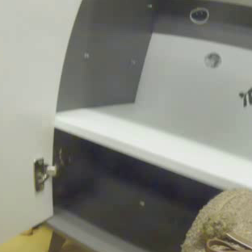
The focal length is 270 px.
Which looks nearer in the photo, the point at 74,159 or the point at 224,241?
the point at 224,241

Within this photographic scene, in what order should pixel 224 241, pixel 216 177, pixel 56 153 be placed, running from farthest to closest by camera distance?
pixel 56 153
pixel 216 177
pixel 224 241

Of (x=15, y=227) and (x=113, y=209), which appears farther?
(x=113, y=209)

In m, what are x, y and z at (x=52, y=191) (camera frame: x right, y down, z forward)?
(-0.136, 0.123, 0.438)

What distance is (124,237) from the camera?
15.94 inches

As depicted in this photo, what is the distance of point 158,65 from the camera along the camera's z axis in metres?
0.607

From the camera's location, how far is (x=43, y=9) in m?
0.316

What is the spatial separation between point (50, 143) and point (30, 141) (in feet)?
0.143

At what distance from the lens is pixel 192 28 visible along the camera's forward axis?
0.553 meters

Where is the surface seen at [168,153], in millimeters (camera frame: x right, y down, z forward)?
(53, 39, 323)

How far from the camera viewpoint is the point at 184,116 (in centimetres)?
58.2

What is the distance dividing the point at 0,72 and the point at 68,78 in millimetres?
139

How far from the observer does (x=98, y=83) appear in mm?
503

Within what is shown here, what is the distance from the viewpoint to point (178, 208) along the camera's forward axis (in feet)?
1.686

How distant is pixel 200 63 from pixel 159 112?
0.160 metres

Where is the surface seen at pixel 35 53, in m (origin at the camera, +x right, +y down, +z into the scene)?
(-0.130, -0.119, 0.338)

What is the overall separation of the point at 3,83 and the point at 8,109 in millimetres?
41

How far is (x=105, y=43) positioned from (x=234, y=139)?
1.148 feet

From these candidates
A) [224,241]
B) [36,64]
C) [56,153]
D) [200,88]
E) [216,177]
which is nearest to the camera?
[224,241]

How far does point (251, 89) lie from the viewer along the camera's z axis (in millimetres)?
492

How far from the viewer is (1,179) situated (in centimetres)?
33.7

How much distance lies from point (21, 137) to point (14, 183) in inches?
3.08
